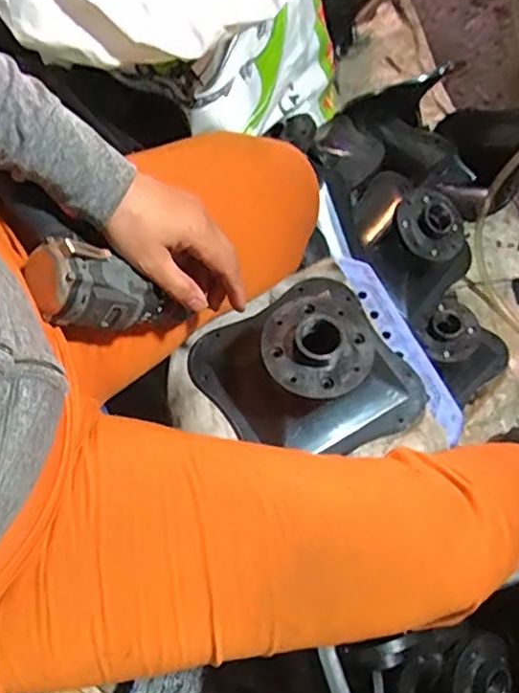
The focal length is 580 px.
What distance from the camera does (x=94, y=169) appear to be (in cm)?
43.4

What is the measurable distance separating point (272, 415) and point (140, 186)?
0.743ft

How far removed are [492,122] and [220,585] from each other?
921 mm

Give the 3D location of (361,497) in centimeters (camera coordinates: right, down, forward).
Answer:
(7.3, 11.0, 41.3)

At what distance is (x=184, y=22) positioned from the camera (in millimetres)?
590

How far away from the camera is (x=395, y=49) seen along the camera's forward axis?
120.2cm

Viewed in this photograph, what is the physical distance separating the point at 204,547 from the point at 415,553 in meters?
0.14

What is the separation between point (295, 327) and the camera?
20.76 inches

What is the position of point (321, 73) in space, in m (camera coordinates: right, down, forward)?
(0.080, -0.363, 0.895)

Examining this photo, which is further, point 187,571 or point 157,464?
point 157,464

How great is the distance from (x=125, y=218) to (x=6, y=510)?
0.734 feet

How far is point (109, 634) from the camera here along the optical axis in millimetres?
367

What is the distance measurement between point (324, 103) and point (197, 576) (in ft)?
2.61

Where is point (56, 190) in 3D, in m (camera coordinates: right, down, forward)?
(-0.146, -0.108, 0.436)

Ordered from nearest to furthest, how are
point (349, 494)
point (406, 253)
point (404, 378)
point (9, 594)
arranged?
point (9, 594) < point (349, 494) < point (404, 378) < point (406, 253)

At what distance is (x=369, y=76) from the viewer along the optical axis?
47.09 inches

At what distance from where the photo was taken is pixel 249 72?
764 millimetres

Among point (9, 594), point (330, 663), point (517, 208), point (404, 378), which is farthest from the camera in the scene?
point (517, 208)

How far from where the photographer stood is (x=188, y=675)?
2.144 feet

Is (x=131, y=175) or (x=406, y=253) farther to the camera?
(x=406, y=253)

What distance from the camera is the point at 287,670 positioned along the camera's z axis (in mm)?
664

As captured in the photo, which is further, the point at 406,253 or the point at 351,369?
the point at 406,253

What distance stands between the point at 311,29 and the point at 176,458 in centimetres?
64.1
